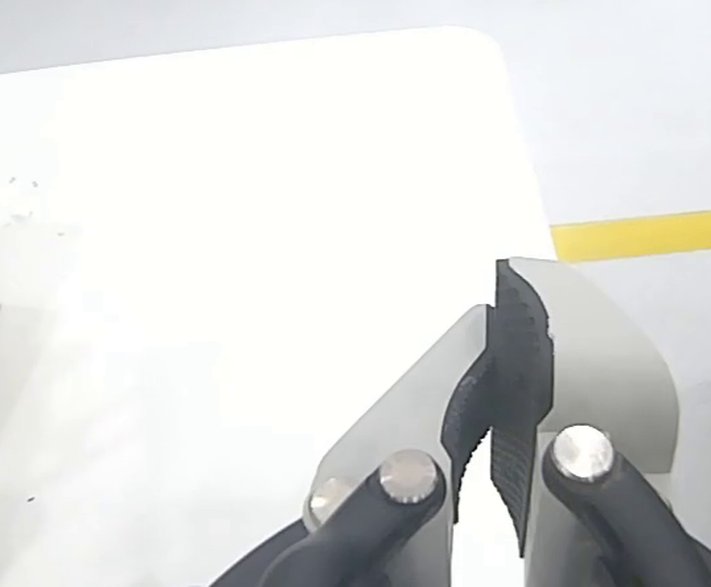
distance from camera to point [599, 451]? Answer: 8 centimeters from the camera.
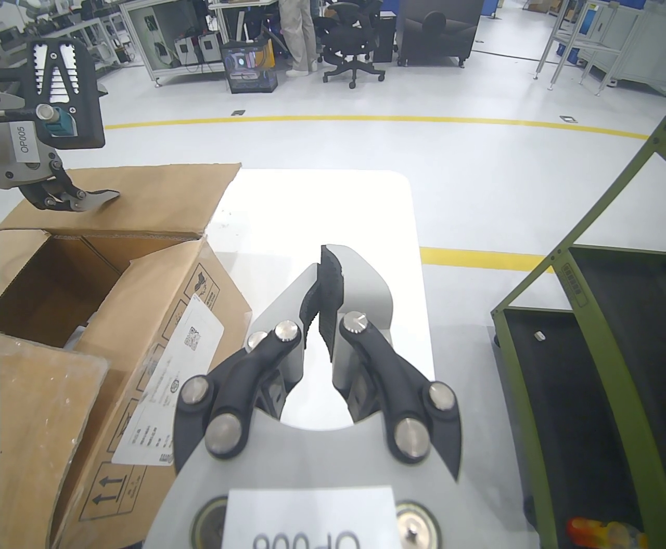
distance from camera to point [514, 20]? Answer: 383 centimeters from the camera.
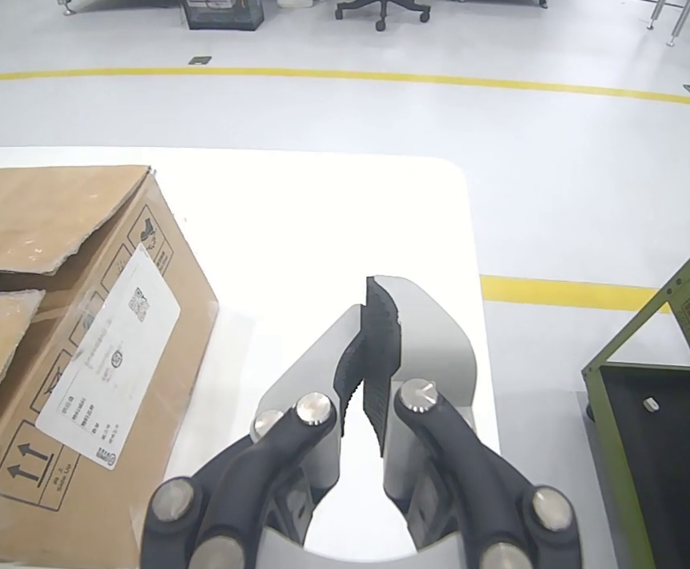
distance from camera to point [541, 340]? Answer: 105 centimeters from the camera.
